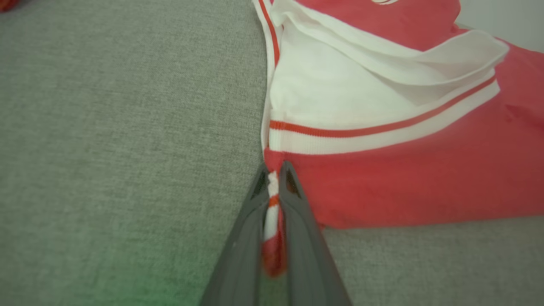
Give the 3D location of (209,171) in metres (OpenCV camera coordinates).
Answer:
(-0.029, 0.004, 0.095)

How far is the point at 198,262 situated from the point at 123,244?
1.20 inches

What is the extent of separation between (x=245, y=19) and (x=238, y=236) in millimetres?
150

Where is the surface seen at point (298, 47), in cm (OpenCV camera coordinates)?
(1.7, -7.5, 13.4)

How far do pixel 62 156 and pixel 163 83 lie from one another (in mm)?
57

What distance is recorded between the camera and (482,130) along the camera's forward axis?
0.417ft

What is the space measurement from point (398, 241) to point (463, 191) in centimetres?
5.0

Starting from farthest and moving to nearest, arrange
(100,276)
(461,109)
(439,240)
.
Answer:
(461,109) → (439,240) → (100,276)

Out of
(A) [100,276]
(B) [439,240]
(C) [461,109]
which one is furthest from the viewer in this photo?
(C) [461,109]

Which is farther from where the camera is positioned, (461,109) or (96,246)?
(461,109)

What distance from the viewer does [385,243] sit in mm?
98

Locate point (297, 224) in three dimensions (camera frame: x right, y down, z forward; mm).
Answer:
(8, 22, 70)

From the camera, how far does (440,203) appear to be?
10.5 centimetres

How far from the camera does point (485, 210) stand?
0.109 metres

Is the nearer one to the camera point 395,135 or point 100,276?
point 100,276

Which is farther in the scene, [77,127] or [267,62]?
[267,62]

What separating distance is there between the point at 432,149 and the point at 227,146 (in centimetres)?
11.7

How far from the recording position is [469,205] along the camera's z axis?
10.7 centimetres

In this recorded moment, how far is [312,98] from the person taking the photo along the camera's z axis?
0.120 m

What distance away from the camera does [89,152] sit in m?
0.089

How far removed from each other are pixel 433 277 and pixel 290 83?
12.6 centimetres

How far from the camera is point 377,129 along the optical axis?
0.385ft

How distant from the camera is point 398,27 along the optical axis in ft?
0.499
